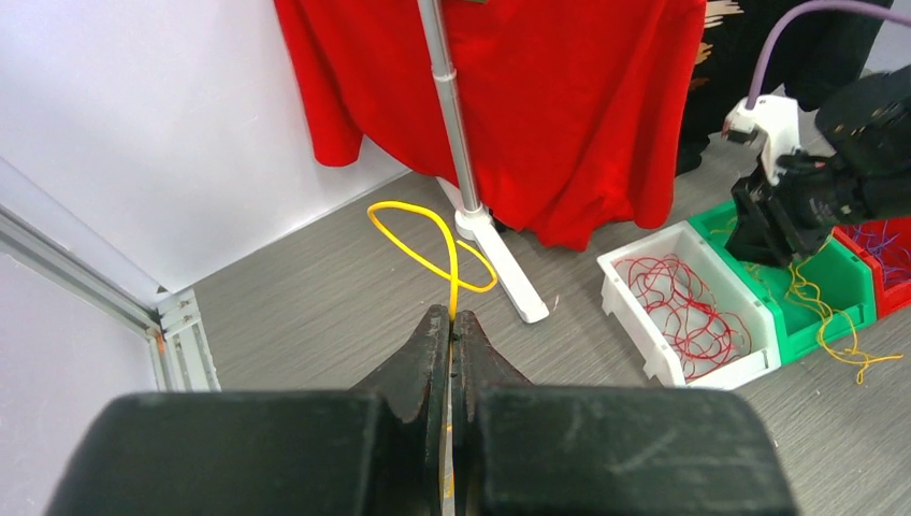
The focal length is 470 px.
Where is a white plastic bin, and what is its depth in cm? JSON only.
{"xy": [678, 241], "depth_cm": 55.5}
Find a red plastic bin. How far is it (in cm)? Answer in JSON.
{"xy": [893, 296], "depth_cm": 49.6}
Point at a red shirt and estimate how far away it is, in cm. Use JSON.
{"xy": [574, 69], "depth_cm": 40.1}
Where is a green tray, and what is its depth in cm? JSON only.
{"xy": [833, 269], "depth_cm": 51.1}
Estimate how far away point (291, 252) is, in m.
0.708
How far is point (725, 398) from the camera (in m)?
0.035
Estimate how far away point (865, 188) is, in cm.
36.7
